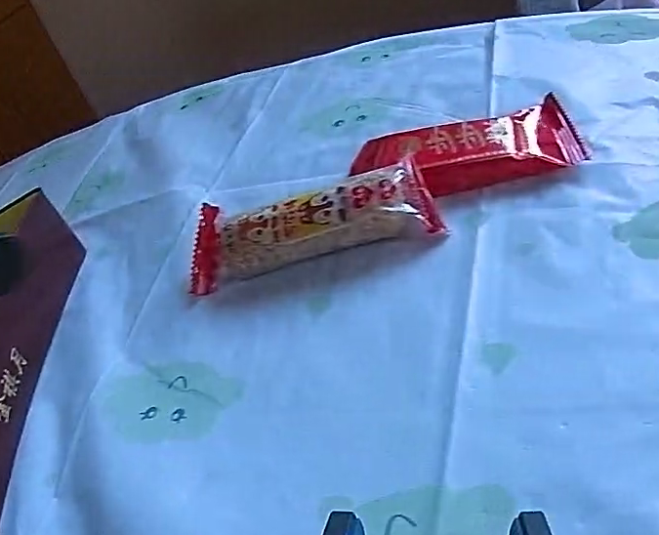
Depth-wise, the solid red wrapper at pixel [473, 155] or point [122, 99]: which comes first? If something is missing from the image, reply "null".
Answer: the solid red wrapper at pixel [473, 155]
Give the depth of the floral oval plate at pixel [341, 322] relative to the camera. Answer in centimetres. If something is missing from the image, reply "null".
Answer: null
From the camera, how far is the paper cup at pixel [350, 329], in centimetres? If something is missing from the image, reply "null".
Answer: null
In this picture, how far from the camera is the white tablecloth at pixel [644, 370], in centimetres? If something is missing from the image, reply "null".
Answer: 17.5 cm
